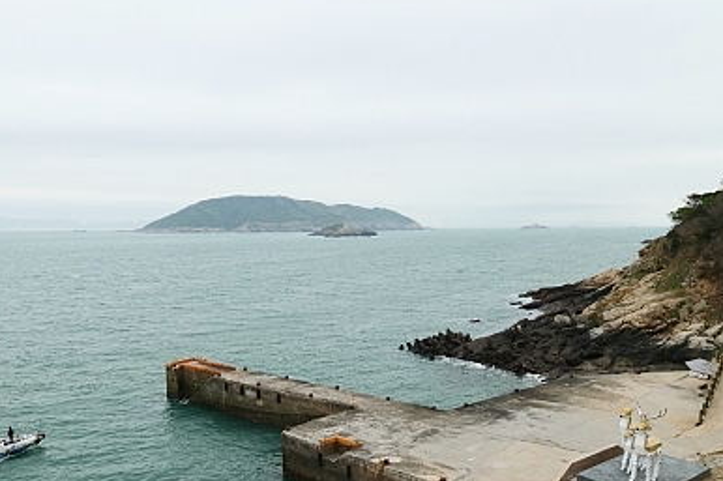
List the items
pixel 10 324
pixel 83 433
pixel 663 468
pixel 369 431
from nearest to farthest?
pixel 663 468
pixel 369 431
pixel 83 433
pixel 10 324

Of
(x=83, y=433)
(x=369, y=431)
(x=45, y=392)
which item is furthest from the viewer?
(x=45, y=392)

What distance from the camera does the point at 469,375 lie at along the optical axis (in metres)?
46.5

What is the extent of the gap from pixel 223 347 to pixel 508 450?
117ft

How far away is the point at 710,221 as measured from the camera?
58.9 m

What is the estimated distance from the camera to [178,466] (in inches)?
1190

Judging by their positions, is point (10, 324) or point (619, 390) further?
point (10, 324)

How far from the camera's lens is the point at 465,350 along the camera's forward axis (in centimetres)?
5164

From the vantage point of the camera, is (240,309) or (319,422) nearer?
(319,422)

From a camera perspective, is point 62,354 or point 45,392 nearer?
point 45,392

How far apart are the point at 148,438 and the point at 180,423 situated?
2.83 meters

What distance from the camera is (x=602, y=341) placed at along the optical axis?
49923 mm

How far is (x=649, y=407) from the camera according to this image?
30.2 meters

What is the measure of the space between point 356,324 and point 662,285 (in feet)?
95.7

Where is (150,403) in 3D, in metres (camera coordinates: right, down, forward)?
(-13.18, 10.31, 40.71)

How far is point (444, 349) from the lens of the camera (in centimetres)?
5287

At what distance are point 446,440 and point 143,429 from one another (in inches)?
705

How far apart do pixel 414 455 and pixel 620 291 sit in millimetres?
44227

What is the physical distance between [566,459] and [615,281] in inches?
2103

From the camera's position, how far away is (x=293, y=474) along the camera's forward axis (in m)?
28.1

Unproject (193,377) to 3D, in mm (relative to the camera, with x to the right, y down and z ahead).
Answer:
(-10366, 8577, 40395)

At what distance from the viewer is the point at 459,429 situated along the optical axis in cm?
2824

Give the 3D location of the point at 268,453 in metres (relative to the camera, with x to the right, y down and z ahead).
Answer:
(-4.62, 10.72, 32.14)
